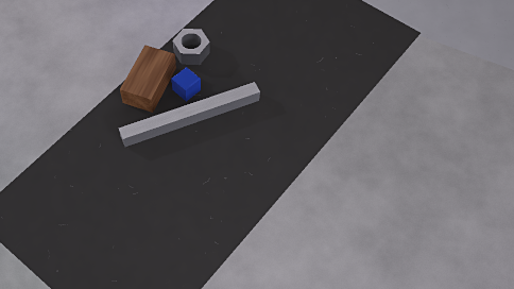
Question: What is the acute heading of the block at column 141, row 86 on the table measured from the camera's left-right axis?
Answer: 71 degrees.

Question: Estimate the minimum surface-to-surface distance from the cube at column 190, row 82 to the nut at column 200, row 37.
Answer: 22 millimetres.

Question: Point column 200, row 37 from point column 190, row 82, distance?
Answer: 71 millimetres.

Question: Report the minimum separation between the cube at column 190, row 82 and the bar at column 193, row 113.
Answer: 15 millimetres.

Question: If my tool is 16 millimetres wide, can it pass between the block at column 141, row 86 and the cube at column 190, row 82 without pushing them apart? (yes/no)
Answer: No.

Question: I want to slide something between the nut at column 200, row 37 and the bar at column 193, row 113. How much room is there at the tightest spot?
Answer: 60 millimetres.

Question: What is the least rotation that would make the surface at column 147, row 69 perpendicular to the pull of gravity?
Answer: 0 degrees.

